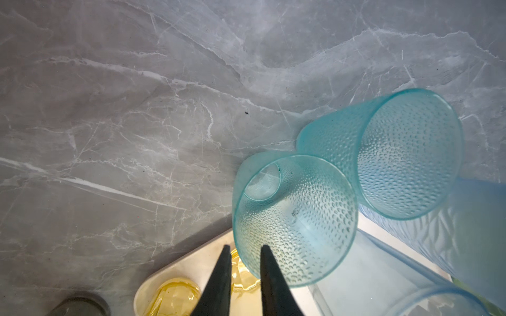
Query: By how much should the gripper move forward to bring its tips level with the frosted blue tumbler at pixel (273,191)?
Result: 11.6 cm
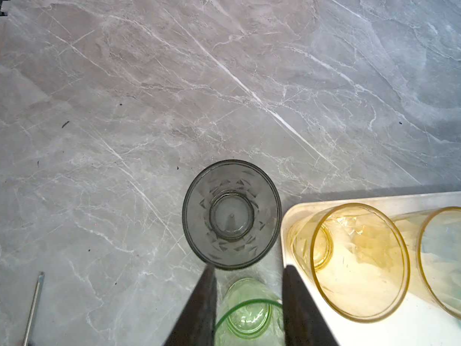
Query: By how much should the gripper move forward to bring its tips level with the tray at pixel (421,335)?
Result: 11.5 cm
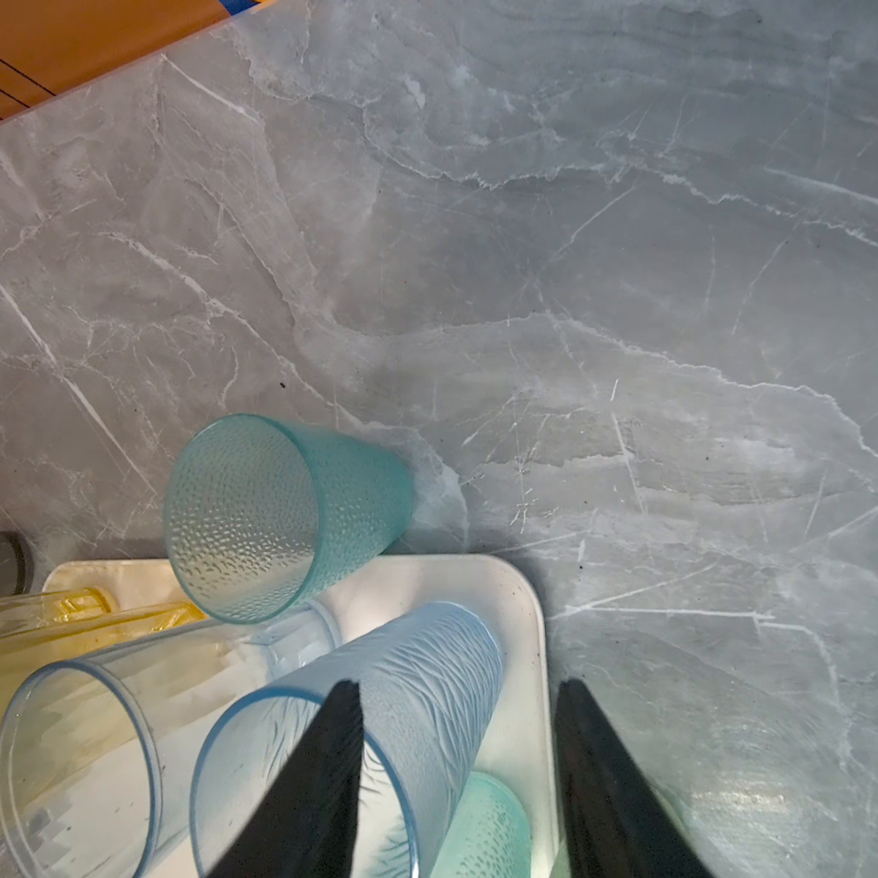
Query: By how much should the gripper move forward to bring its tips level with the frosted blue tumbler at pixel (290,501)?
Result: 9.9 cm
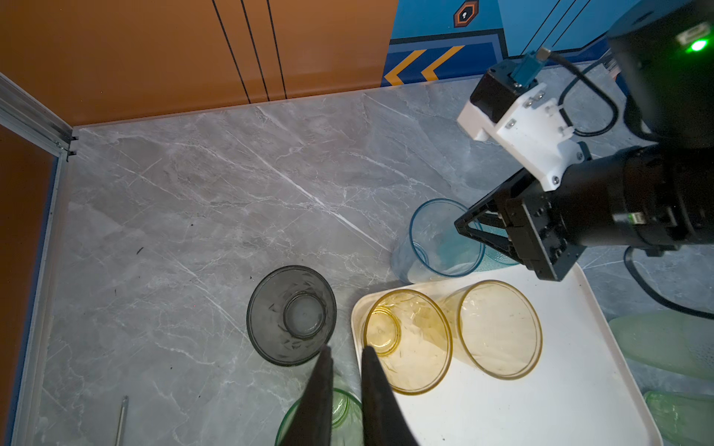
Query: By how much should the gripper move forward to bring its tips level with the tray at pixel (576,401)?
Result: 13.9 cm
